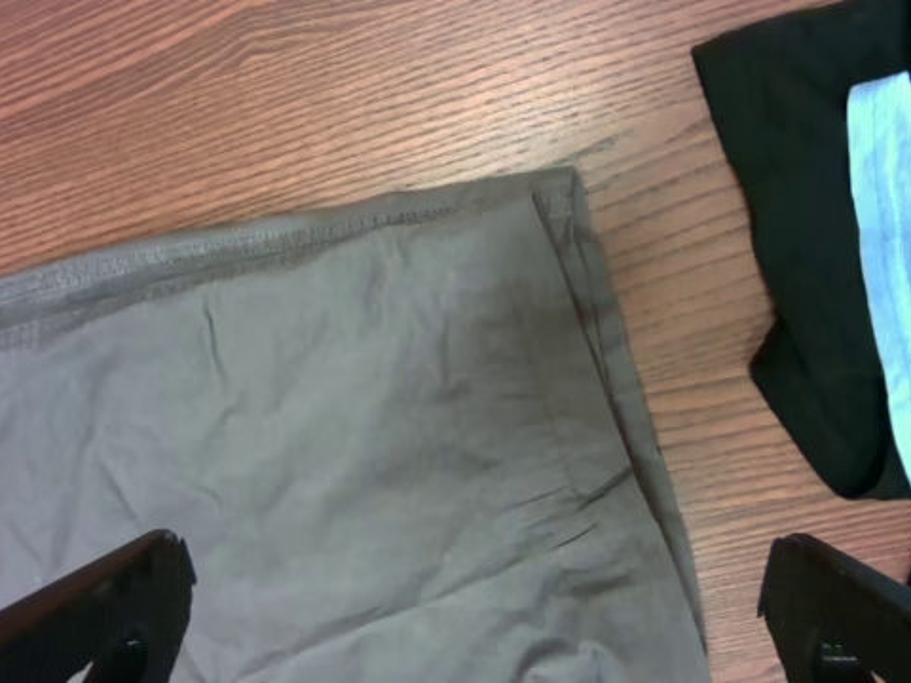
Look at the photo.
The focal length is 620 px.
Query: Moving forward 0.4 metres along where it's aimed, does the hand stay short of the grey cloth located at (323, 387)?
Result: no
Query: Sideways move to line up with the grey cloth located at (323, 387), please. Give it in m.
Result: left 0.081 metres
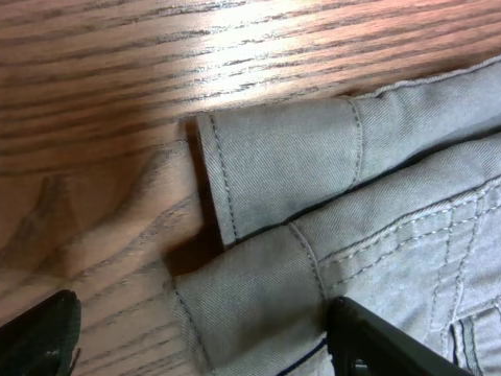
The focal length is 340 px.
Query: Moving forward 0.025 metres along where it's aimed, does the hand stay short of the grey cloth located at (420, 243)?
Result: no
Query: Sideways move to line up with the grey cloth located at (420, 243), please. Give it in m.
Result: right 0.063 metres
